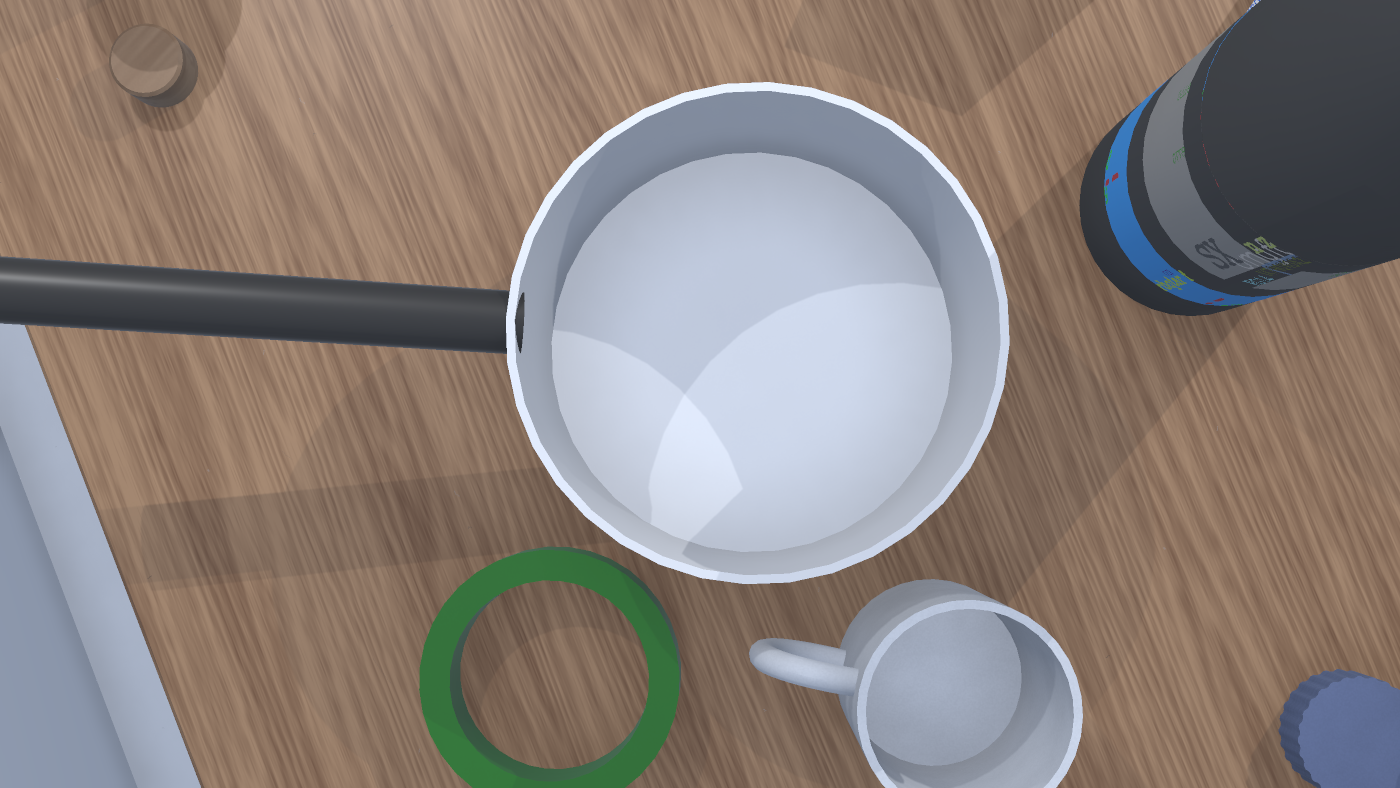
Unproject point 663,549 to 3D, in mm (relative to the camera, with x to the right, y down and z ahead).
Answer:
(-13, 54, 537)

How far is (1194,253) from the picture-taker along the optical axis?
0.51m

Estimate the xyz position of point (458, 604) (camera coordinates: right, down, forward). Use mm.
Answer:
(-92, 80, 585)

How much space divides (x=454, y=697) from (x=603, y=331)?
15.3cm

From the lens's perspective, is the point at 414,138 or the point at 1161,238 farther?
the point at 414,138

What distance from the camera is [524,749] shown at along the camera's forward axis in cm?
60.6

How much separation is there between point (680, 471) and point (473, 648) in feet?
0.35

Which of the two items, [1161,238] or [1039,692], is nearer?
[1161,238]

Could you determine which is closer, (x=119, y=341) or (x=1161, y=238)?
(x=1161, y=238)

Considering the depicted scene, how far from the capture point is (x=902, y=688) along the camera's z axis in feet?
1.97

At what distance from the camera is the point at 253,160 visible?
618 mm

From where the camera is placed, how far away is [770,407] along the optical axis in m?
0.61

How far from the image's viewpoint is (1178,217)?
0.50 m

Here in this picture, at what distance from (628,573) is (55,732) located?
31.98 inches

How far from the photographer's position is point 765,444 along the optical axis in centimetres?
60.6

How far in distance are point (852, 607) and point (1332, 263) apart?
234mm

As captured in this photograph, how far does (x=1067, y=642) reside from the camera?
1.985 ft

